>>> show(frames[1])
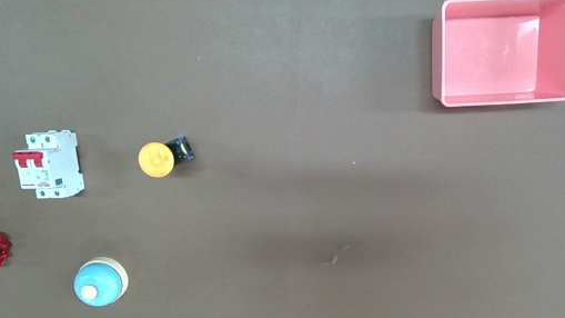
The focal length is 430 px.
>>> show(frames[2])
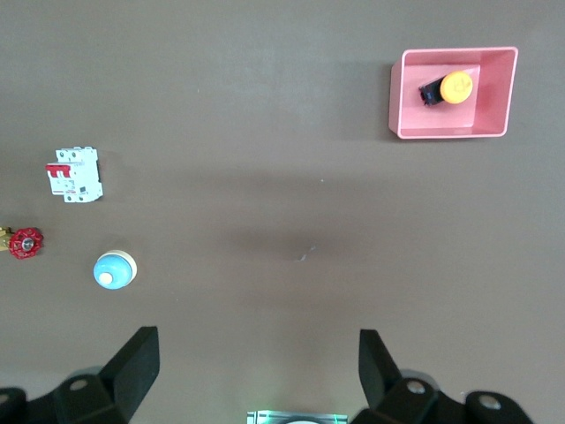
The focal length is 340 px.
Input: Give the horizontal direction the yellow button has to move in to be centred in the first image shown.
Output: right
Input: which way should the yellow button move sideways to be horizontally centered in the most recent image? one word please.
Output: left
